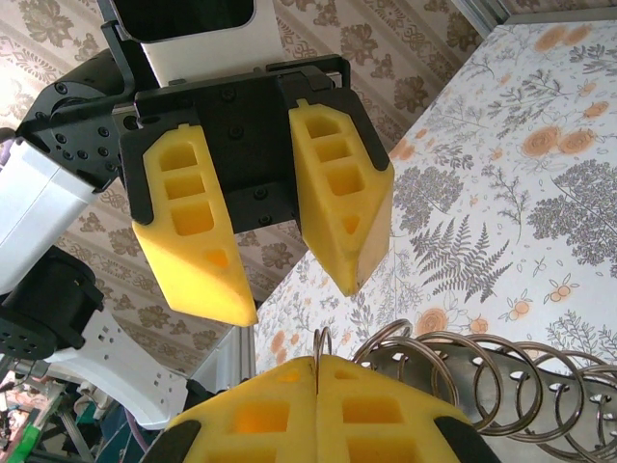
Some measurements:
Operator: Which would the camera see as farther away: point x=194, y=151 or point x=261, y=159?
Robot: point x=261, y=159
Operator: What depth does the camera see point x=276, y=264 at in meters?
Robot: 0.838
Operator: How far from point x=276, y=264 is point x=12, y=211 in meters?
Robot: 0.599
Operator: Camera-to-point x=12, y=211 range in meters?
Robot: 0.260
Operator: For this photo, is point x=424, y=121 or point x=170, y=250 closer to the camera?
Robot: point x=170, y=250
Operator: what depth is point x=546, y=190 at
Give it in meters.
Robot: 0.380
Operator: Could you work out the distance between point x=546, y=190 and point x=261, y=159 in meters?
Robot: 0.342
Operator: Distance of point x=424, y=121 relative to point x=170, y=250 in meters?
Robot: 0.629
